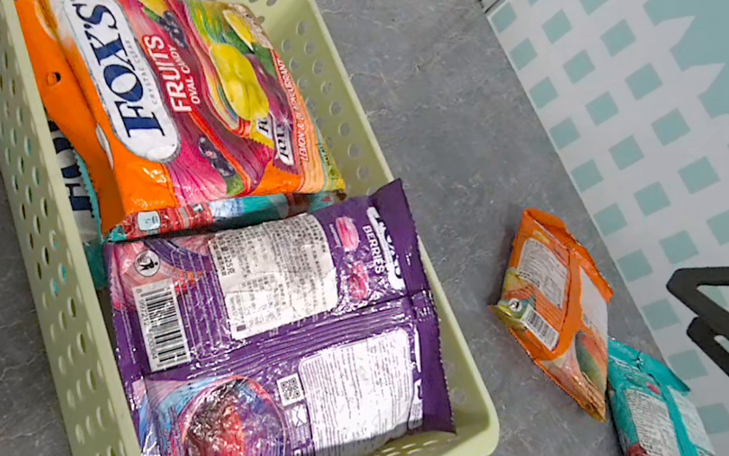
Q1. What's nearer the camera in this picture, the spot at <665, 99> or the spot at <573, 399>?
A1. The spot at <573, 399>

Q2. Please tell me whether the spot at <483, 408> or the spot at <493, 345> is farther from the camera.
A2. The spot at <493, 345>

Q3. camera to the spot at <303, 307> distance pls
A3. 11 inches

